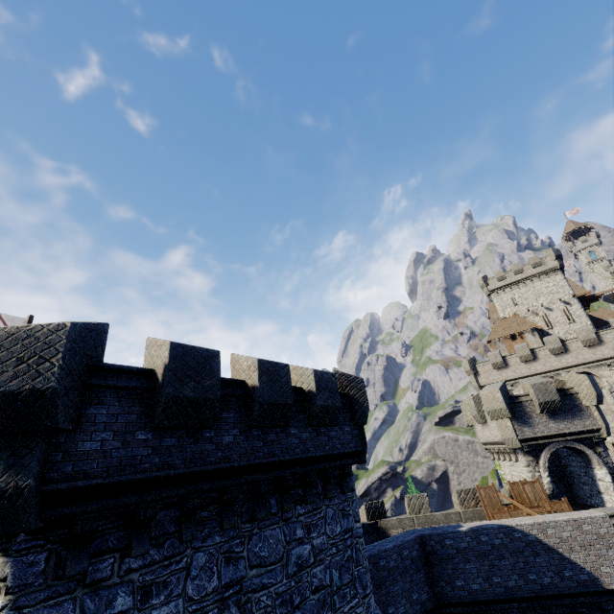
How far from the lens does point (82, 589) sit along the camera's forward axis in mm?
5078

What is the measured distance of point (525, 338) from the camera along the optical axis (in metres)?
45.5

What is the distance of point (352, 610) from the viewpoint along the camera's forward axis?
9141 millimetres

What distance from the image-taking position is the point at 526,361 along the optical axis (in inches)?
1416

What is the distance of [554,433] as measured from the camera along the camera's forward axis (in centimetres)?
1891

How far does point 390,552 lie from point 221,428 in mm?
11292

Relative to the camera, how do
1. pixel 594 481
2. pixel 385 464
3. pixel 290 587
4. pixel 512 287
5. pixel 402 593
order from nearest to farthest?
pixel 290 587 < pixel 402 593 < pixel 594 481 < pixel 512 287 < pixel 385 464

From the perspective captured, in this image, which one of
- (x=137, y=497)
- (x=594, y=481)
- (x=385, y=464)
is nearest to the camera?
(x=137, y=497)

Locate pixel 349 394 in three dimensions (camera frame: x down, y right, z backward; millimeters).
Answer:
(3552, 1727, -12422)

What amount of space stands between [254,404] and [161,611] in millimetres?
4175

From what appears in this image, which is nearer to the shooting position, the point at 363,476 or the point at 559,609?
the point at 559,609

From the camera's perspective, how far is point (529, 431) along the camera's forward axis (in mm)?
19234

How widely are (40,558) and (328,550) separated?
7.42 m

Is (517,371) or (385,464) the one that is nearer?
(517,371)

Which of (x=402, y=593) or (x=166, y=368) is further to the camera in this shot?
(x=402, y=593)

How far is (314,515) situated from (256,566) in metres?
2.43

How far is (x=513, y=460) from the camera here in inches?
776

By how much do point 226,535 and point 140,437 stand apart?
327 centimetres

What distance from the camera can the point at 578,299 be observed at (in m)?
44.5

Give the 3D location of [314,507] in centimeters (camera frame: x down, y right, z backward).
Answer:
(622, 22, -950)

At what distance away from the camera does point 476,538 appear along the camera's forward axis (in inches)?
564

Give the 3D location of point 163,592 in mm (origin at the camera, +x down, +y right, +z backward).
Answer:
(5466, -2747, -5879)

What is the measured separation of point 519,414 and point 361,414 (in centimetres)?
1402
